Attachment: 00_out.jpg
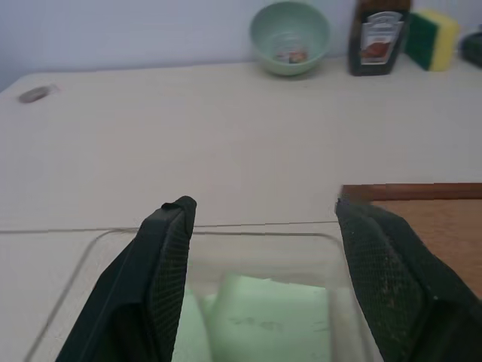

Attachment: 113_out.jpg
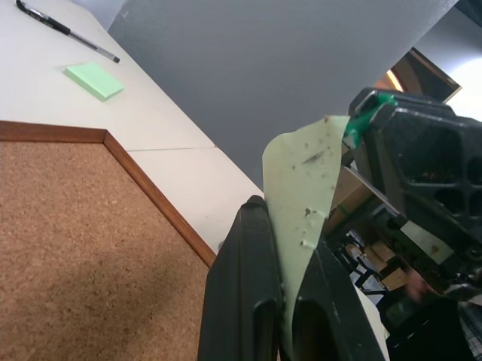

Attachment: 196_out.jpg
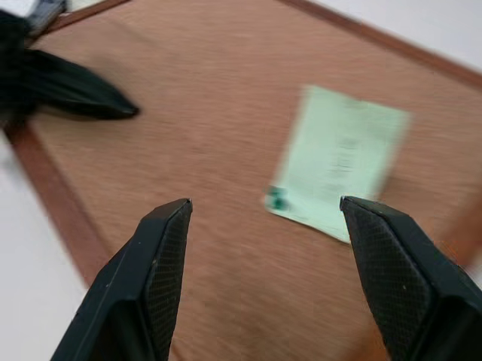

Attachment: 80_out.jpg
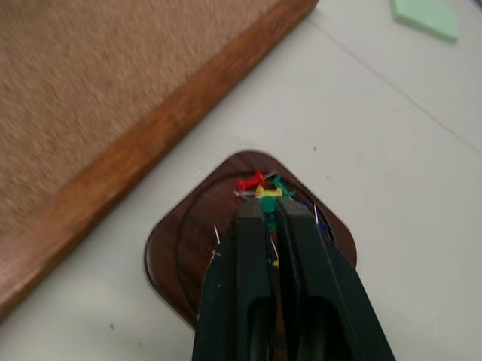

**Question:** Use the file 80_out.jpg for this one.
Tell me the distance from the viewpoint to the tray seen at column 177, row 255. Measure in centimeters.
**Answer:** 12.9 centimeters

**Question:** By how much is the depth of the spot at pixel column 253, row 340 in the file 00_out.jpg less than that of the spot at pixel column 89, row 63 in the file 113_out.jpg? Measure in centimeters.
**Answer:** 22.6 centimeters

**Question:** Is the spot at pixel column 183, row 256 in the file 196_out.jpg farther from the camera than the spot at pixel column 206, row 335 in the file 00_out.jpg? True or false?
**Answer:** false

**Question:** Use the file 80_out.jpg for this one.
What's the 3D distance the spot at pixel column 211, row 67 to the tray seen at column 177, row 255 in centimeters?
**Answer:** 10.6 centimeters

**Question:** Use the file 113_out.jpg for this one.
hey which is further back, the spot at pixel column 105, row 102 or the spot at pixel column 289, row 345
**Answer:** the spot at pixel column 105, row 102

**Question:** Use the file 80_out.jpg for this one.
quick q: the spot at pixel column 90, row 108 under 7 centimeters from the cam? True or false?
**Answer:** false

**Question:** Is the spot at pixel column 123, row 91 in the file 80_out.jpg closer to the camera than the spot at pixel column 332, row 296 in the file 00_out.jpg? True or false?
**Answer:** true

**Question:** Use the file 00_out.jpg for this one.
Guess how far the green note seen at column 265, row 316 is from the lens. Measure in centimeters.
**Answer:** 18.6 centimeters

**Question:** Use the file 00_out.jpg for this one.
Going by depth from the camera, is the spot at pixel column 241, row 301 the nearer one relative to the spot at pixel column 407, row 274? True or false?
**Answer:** false

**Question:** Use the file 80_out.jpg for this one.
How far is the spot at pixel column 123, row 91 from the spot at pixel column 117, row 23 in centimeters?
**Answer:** 4.5 centimeters

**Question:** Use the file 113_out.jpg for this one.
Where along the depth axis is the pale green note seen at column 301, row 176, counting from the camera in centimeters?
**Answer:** 6.9 centimeters

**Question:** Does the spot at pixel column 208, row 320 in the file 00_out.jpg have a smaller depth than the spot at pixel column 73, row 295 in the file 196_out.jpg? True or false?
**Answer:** false

